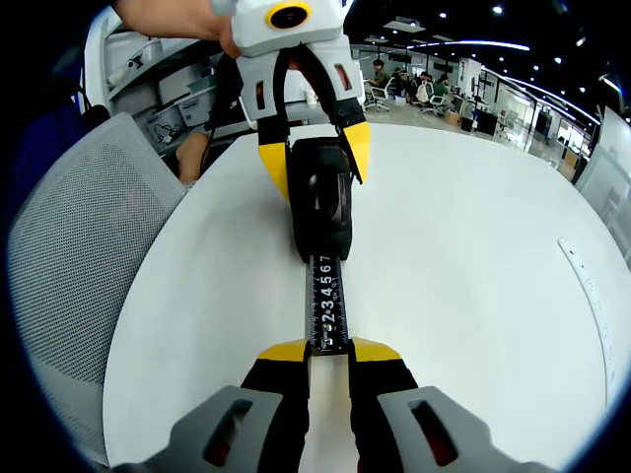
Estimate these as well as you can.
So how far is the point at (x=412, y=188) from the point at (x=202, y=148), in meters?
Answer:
~0.923 meters
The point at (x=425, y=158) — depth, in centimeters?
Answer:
Roughly 31.1 centimeters.
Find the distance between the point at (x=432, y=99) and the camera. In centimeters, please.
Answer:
About 367.0 centimeters from the camera.
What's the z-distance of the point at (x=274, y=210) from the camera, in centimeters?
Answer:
The depth is 22.6 centimeters.
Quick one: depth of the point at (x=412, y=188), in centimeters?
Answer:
Maybe 24.3 centimeters.
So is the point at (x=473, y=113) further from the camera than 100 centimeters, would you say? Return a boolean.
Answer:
true
